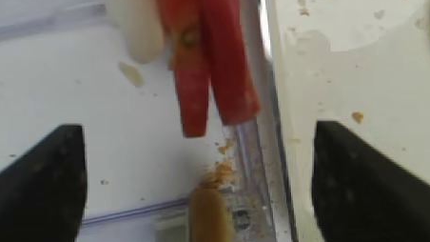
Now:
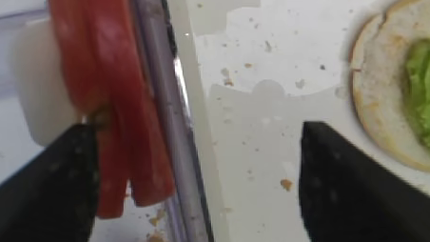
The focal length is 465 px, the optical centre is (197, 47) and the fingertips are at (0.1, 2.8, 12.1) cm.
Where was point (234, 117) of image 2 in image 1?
[308, 49]
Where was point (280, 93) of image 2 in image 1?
[357, 24]
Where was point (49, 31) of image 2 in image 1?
out of view
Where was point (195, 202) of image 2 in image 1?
[265, 132]
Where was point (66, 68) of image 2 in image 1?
out of view
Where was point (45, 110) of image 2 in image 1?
[138, 28]
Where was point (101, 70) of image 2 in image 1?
out of view
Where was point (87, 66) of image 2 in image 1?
out of view
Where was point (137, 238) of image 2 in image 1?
[206, 165]
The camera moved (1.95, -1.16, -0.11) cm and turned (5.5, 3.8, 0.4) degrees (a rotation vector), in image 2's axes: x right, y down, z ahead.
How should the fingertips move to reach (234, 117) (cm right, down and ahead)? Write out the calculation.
Same point in image 1: (308, 49)
Lens distortion: small
With the camera's turn undone = (308, 49) rotated by (-5.5, -3.8, -0.4) degrees = (276, 93)
Shift in x = 276 - 234 = 42 px
Pixels from centre = 276 - 197 = 79 px
Depth = (focal length · move right - pixels from centre · move ahead) / shift = (465 · 1.95 - 79 · (-0.11)) / 42 = (906.75 - (-8.69)) / 42 = 915.44 / 42 = 21.8 cm
Right of the camera = (x - centre x) · depth / focal length = (234 - 197) · 21.8 / 465 = 1.7 cm
Down from the camera = (y - centre y) · depth / focal length = (117 - 47) · 21.8 / 465 = 3.3 cm
From the fingertips = (right, down, depth) - fingertips = (1.7, 3.3, 21.8) - (0.1, 2.8, 12.1) = (1.6, 0.5, 9.7) cm
Between the fingers? no
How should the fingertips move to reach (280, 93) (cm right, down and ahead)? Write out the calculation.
Same point in image 1: (357, 24)
Lens distortion: small
With the camera's turn undone = (357, 24) rotated by (-5.5, -3.8, -0.4) degrees = (323, 68)
Shift in x = 323 - 280 = 43 px
Pixels from centre = 323 - 197 = 126 px
Depth = (focal length · move right - pixels from centre · move ahead) / shift = (465 · 1.95 - 126 · (-0.11)) / 43 = (906.75 - (-13.86)) / 43 = 920.61 / 43 = 21.4 cm
Right of the camera = (x - centre x) · depth / focal length = (280 - 197) · 21.4 / 465 = 3.8 cm
Down from the camera = (y - centre y) · depth / focal length = (93 - 47) · 21.4 / 465 = 2.1 cm
From the fingertips = (right, down, depth) - fingertips = (3.8, 2.1, 21.4) - (0.1, 2.8, 12.1) = (3.7, -0.7, 9.3) cm
Between the fingers? no
